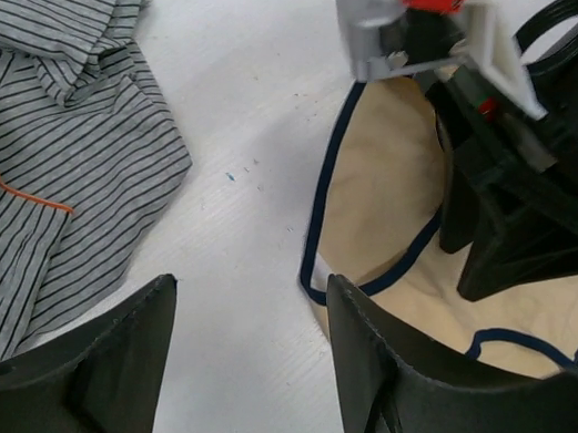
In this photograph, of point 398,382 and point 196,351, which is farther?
point 196,351

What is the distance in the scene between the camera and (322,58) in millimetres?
286

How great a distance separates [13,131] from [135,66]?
0.252ft

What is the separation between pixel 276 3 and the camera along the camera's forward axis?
0.28 metres

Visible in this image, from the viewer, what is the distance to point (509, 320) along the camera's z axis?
11.26 inches

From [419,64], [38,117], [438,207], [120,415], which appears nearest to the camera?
[120,415]

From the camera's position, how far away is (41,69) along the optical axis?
0.23 metres

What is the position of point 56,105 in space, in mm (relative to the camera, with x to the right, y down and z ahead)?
(-131, -62, 237)

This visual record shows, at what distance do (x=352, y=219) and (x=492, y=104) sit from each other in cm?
12.4

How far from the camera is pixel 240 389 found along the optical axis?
9.66 inches

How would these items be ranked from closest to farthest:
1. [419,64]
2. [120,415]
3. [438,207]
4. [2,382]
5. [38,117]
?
[2,382], [120,415], [419,64], [38,117], [438,207]

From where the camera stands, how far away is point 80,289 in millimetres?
229

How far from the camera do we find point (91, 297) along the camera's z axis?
9.09 inches

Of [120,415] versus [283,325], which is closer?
[120,415]

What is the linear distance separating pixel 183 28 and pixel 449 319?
250 millimetres

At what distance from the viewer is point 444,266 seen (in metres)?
0.28

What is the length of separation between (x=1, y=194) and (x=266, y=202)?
0.14 metres

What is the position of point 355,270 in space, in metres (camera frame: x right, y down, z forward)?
(0.041, 0.034, 0.269)

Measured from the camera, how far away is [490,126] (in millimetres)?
163

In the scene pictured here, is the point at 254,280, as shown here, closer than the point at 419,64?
No

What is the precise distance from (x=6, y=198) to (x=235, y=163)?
0.13 metres

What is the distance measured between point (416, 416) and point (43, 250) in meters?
0.22

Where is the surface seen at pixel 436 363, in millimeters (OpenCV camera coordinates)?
(26, 26, 77)
